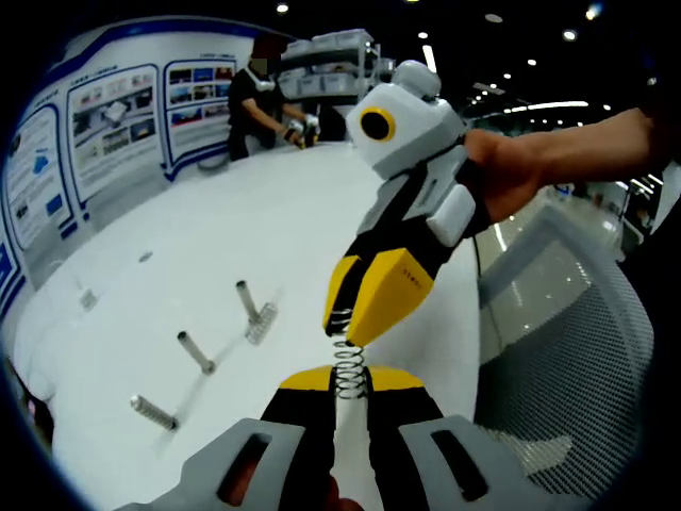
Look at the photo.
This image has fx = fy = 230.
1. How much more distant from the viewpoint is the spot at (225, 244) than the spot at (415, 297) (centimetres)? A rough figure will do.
~27 cm
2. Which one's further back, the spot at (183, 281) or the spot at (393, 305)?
the spot at (183, 281)
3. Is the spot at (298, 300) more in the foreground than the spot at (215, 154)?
yes
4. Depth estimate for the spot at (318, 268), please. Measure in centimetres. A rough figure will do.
~32 cm
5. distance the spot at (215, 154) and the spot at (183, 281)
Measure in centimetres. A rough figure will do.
~237 cm
